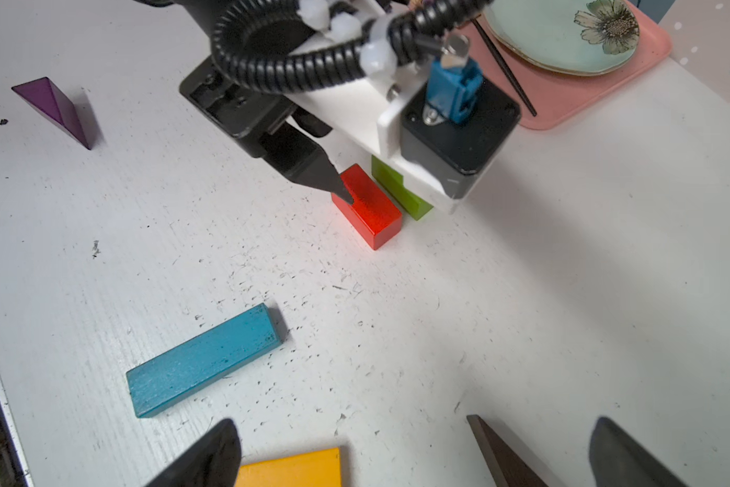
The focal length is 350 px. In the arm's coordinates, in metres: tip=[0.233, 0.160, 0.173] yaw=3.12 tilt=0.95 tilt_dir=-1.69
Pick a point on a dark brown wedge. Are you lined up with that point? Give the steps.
Dark brown wedge: pixel (509, 467)
Where the gripper would land, going straight down: (384, 435)
Offset right in the image ~ 0.076 m
Offset up in the image ~ -0.015 m
Image right, in the arm's axes = (cos(yaw), sin(yaw)) = (cos(3.12), sin(3.12)) = (-1.000, 0.022)
Image up, in the arm's axes = (-sin(yaw), cos(yaw)) = (-0.022, -1.000)
Move = offset right * image right + offset up * image up = 0.076 * (-1.000, 0.022) + (-0.015) * (-0.022, -1.000) = (-0.076, 0.017) m
Target = tip + move = (0.233, 0.160) + (-0.076, 0.017) = (0.157, 0.177) m
Distance to move = sqrt((-0.076)**2 + 0.017**2) = 0.078 m
Lined up (within 0.02 m)? 0.078 >= 0.02, so no
